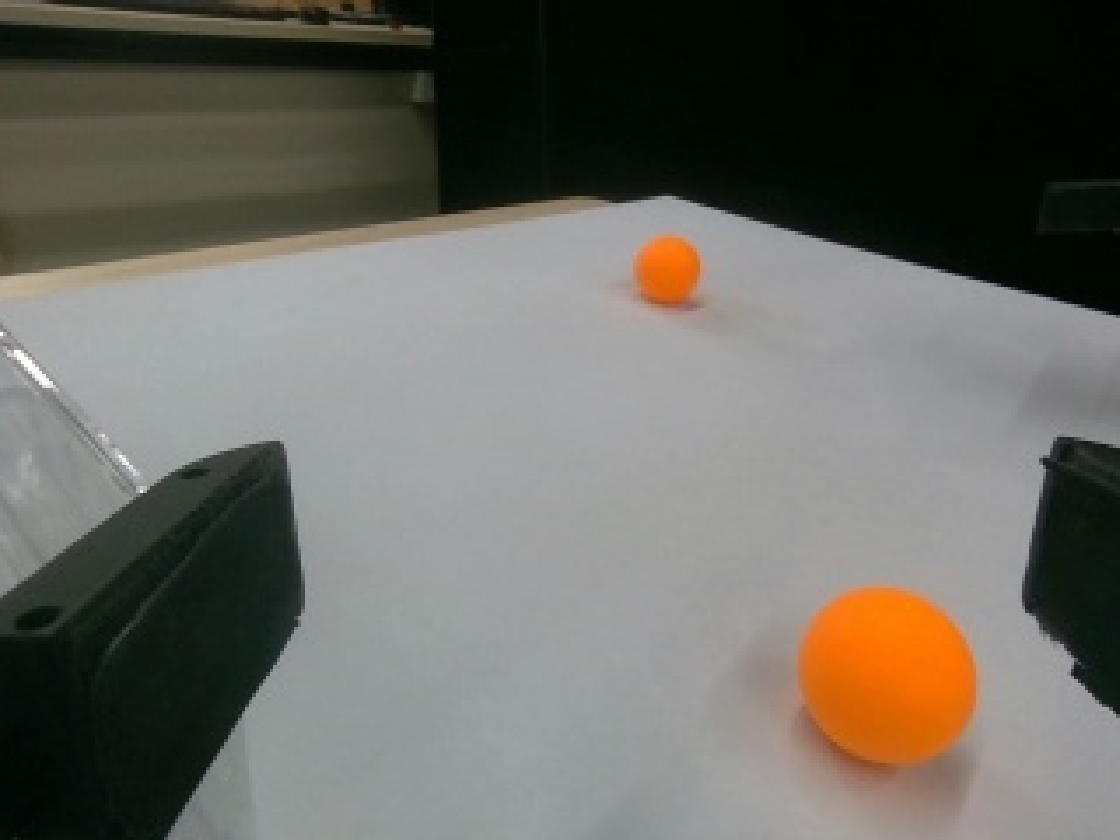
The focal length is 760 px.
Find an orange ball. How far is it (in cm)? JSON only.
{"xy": [887, 656], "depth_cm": 16.9}
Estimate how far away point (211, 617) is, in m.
0.068
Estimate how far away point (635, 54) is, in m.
1.117
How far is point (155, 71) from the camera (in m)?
1.370
